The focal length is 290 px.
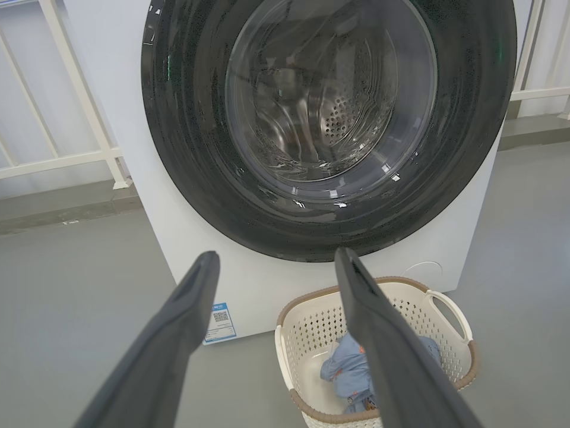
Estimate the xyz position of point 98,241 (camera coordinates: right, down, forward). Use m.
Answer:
(-0.677, 0.099, 1.064)

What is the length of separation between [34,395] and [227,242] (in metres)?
0.53

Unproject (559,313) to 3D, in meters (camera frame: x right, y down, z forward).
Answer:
(0.579, 0.211, 0.601)

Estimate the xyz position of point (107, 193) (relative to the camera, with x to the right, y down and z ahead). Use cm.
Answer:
(-76.8, -8.8, 127.1)

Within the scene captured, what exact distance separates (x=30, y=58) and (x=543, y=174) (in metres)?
1.99

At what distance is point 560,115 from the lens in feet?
4.85

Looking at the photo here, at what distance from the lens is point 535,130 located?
139.4 cm

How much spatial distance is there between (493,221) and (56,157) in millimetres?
1640

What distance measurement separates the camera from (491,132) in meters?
0.41

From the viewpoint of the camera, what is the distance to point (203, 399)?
0.54 meters

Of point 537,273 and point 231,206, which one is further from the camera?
point 537,273

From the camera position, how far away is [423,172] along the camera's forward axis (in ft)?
1.48

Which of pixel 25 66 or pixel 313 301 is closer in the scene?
pixel 313 301

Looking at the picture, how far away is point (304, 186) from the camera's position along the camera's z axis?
0.50 m

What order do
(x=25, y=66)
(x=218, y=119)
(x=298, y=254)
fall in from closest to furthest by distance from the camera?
(x=218, y=119) → (x=298, y=254) → (x=25, y=66)

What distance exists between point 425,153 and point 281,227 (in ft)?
0.82

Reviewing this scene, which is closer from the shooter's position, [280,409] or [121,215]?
[280,409]

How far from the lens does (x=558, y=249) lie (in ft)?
2.51

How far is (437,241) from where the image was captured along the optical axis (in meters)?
0.57

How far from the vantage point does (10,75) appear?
1.02 meters

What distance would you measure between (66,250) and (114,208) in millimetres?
257

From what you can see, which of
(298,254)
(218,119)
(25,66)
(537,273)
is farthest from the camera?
(25,66)

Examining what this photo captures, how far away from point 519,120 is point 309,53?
65.90 inches
